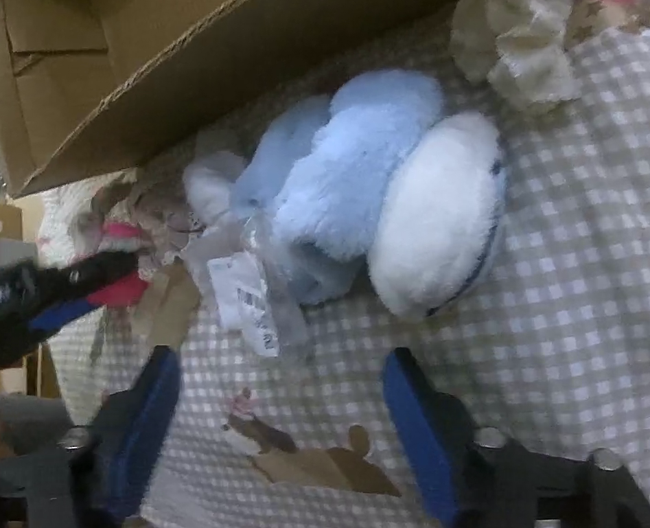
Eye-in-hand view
A straight line from the surface at x=250, y=134 to the surface at x=368, y=458 would be six inches long.
The distance from the camera to the surface at x=387, y=180 is four inches.
In this image, the depth of the surface at x=250, y=134 is roughly eight inches.
The distance from the camera to the surface at x=500, y=47 is four inches.
The distance separating the surface at x=500, y=47 and the surface at x=393, y=306 is roughly three inches.
Measured from the camera, the surface at x=154, y=45 sits behind the surface at x=605, y=83 by five inches.
